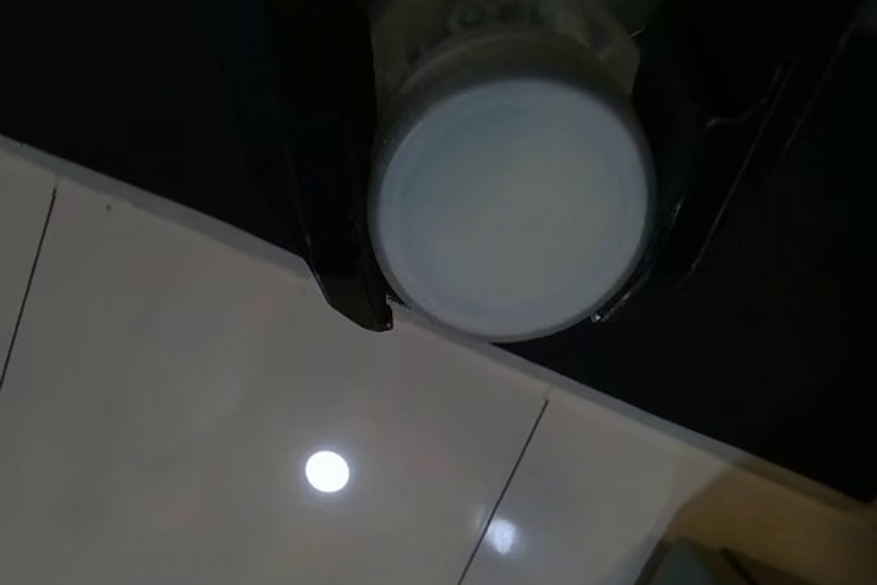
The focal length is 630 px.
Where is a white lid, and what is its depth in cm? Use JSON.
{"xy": [512, 194], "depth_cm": 7.0}
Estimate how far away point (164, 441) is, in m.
0.782
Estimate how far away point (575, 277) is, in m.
0.076
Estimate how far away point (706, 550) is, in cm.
75.0
